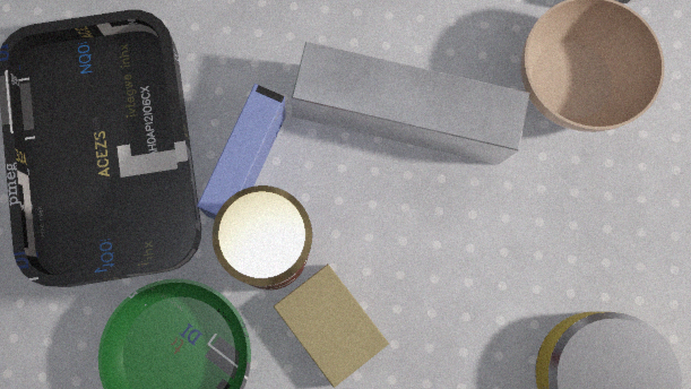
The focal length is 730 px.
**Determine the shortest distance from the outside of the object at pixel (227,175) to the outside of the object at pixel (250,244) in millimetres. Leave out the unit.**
3

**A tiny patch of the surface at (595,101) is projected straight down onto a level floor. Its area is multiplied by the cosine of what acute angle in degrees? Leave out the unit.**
0

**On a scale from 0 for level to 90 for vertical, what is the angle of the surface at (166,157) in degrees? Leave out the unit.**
0

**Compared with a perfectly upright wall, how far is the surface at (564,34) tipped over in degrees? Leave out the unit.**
36

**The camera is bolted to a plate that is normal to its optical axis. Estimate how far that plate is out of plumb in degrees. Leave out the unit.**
81

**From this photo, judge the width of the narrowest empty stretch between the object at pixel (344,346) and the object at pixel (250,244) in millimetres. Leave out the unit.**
5

